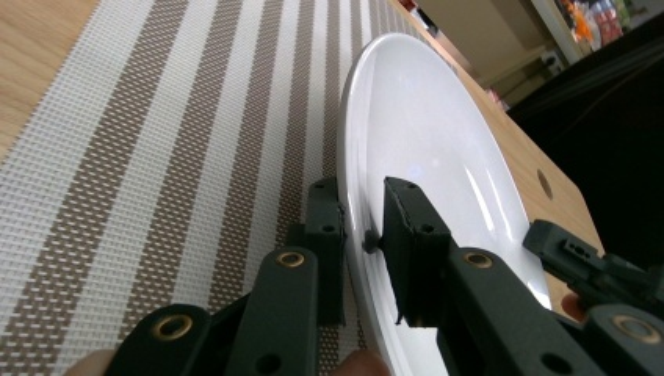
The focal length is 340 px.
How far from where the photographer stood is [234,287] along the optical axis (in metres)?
0.12

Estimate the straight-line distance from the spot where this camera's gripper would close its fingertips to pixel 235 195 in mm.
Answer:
49

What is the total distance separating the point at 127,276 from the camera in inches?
3.73

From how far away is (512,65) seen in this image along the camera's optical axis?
1.78 meters

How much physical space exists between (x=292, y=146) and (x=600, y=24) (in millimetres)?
2849

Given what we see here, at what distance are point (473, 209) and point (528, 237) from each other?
0.05 m

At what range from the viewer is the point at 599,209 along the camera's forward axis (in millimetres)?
1306

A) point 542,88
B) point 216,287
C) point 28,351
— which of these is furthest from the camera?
point 542,88

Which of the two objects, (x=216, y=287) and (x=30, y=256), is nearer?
(x=30, y=256)

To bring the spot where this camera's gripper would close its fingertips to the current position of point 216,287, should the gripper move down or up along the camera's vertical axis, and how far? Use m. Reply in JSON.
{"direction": "down", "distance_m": 0.025}

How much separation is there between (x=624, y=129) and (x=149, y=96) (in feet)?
5.33

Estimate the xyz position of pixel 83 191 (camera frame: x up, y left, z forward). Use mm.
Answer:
(-1, 70, 95)

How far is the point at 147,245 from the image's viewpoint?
3.99 inches

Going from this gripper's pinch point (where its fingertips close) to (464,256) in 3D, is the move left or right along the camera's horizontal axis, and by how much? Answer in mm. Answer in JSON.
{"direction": "right", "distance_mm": 17}

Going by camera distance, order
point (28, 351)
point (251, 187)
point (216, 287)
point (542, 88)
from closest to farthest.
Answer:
1. point (28, 351)
2. point (216, 287)
3. point (251, 187)
4. point (542, 88)

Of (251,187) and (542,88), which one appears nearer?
(251,187)

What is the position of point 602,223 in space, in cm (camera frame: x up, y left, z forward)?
(-13.4, -103.8, 129.5)

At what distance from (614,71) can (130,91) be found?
1.68 meters

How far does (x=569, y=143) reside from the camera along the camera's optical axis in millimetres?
1390

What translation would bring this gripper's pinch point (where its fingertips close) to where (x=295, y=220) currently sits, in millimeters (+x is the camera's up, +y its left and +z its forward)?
(-6, 25, 30)

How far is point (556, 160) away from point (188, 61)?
64.38 inches

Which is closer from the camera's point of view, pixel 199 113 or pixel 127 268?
pixel 127 268

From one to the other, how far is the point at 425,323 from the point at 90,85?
11.9 centimetres

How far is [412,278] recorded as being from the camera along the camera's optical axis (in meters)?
0.07

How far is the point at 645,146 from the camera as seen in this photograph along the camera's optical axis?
120.5 cm

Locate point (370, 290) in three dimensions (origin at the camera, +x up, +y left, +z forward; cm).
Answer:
(-2.6, -1.0, 8.7)

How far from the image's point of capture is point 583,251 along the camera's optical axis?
0.21 m
